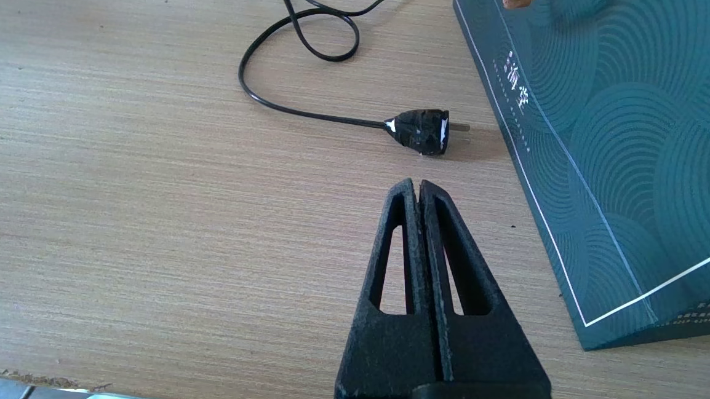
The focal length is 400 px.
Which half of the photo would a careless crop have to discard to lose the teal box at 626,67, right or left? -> right
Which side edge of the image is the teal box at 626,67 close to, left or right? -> right
